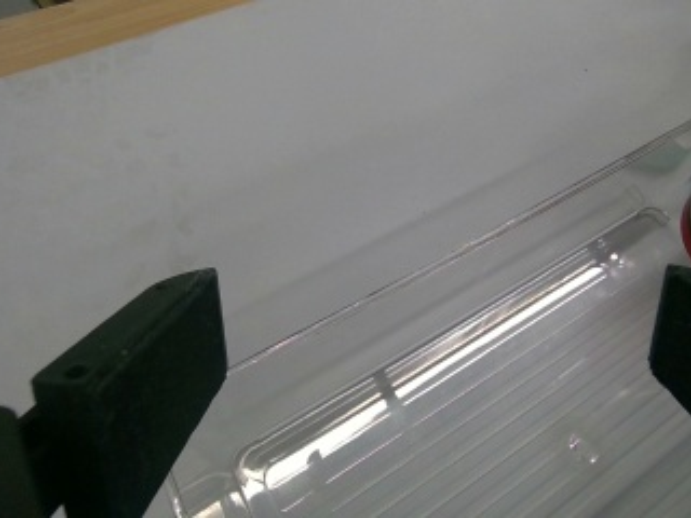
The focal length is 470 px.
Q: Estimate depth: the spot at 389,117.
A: 28.6 cm
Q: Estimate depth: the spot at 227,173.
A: 26.8 cm
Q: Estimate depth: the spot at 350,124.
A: 28.4 cm
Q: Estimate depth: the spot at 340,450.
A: 19.3 cm
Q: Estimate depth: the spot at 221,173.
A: 26.8 cm
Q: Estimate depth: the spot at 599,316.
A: 21.6 cm
